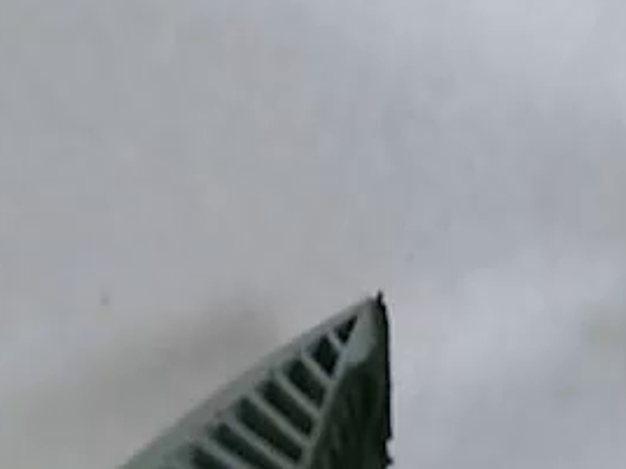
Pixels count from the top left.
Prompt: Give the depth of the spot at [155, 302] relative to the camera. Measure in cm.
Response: 14.3 cm

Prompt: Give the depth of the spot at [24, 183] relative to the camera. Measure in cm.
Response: 14.3 cm

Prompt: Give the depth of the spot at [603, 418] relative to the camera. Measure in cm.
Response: 14.0 cm

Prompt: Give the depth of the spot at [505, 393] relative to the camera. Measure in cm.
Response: 14.1 cm

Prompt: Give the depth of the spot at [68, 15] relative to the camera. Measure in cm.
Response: 14.2 cm

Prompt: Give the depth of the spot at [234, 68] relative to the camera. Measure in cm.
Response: 14.0 cm

